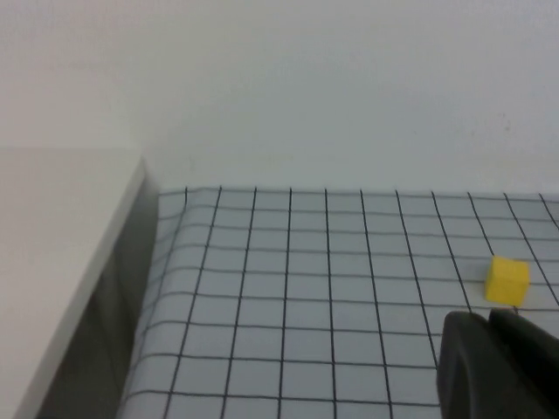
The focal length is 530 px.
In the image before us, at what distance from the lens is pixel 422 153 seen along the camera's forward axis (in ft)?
2.367

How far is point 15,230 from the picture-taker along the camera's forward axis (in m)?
0.589

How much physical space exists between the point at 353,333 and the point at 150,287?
243mm

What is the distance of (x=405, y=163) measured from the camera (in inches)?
28.81

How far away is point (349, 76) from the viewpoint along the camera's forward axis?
661 millimetres

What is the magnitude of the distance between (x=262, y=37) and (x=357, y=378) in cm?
40.1

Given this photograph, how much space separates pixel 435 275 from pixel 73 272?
396 millimetres

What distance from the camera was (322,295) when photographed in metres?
0.587

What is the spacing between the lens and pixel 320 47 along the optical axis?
2.105 feet

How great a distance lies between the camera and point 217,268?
0.621 m

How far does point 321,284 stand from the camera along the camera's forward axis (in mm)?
603

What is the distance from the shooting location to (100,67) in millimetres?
663

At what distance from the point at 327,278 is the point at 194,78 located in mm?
299

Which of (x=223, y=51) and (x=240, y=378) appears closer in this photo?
(x=240, y=378)

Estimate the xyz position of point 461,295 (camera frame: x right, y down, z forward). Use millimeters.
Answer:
(200, 90, 593)

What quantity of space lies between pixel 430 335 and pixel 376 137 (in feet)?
0.924

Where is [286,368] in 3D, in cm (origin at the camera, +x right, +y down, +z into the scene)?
(0.4, 14.6, 50.6)

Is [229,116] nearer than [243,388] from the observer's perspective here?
No

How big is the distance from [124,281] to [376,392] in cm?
51.1

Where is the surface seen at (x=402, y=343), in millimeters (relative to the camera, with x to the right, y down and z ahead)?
(121, 129, 535)
